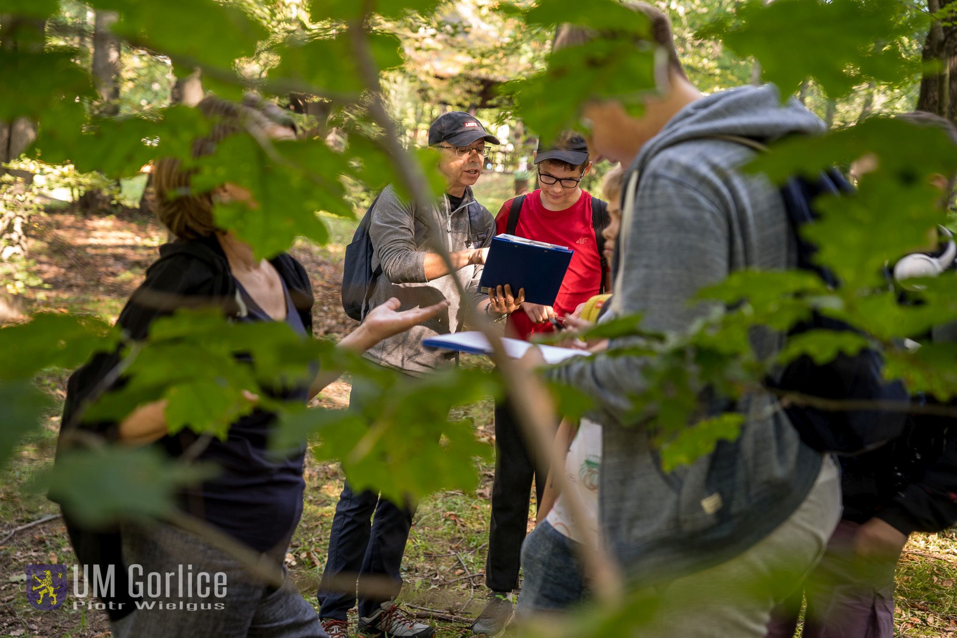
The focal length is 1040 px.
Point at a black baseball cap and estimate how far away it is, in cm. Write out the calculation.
Pixel: (459, 130)
Opposite edges: (429, 127), (497, 138)
Apparent size = sqrt((497 - 429)^2 + (138 - 127)^2) = 69 px
Actual size: about 20.2 cm
Depth = focal length * actual size / apparent size = 1040 * 20.2 / 69 = 304.5 cm
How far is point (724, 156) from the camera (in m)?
1.712
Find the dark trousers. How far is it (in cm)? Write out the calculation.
Pixel: (363, 549)
Opposite edges: (344, 618), (361, 390)
Apparent size = sqrt((361 - 344)^2 + (618 - 390)^2) = 229 px
Actual size: about 63.6 cm
Depth = focal length * actual size / apparent size = 1040 * 63.6 / 229 = 288.8 cm
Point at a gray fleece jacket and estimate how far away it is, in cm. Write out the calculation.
Pixel: (660, 288)
Opposite edges: (680, 575), (718, 93)
Apparent size = sqrt((718 - 680)^2 + (575 - 93)^2) = 483 px
Actual size: about 80.6 cm
Depth = focal length * actual size / apparent size = 1040 * 80.6 / 483 = 173.5 cm
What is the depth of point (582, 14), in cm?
140.0
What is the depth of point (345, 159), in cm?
147.4
